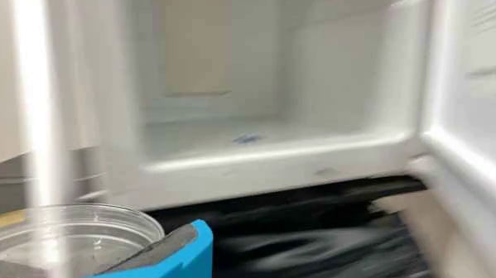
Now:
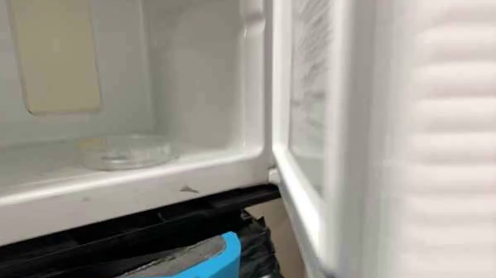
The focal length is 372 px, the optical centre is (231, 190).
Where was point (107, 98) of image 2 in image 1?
[235, 82]
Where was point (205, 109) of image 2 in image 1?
[339, 91]
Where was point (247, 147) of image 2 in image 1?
[390, 131]
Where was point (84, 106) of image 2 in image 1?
[214, 89]
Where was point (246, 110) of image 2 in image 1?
[389, 90]
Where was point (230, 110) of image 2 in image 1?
[369, 91]
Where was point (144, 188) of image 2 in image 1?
[279, 167]
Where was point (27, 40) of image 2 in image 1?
[169, 25]
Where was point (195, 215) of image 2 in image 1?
[327, 201]
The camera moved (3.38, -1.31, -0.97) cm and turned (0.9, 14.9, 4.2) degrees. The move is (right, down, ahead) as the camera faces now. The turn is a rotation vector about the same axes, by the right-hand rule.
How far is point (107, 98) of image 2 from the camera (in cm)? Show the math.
Same point in image 1: (235, 82)
Lens distortion: small
Corrected for the turn = (235, 82) rotated by (-0.9, -14.9, -4.2) degrees = (128, 88)
Disparity in x = 128 − 107 = 21 px
Pixels from centre = 128 − 231 = -103 px
Depth = (focal length × move right − pixels from centre × move ahead) ÷ disparity = (372 × 3.38 − (-103) × (-0.97)) ÷ 21 = (1257.36 − 99.91) ÷ 21 = 1157.45 ÷ 21 = 55.1 cm
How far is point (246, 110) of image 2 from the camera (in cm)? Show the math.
Same point in image 1: (389, 90)
Lens distortion: small
Corrected for the turn = (389, 90) rotated by (-0.9, -14.9, -4.2) degrees = (277, 96)
Disparity in x = 277 − 246 = 31 px
Pixels from centre = 277 − 231 = 46 px
Depth = (focal length × move right − pixels from centre × move ahead) ÷ disparity = (372 × 3.38 − 46 × (-0.97)) ÷ 31 = (1257.36 − (-44.62)) ÷ 31 = 1301.98 ÷ 31 = 42.0 cm
